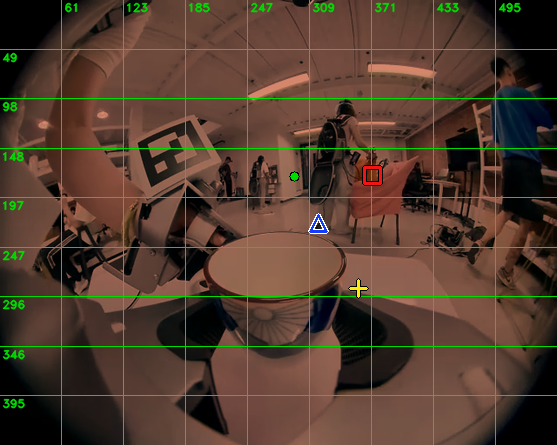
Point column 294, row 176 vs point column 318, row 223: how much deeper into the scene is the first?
3.72 m
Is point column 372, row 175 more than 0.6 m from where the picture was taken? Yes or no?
yes
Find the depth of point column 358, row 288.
0.20 m
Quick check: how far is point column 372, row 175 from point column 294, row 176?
4.38 m
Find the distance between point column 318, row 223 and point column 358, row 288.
1.53 m
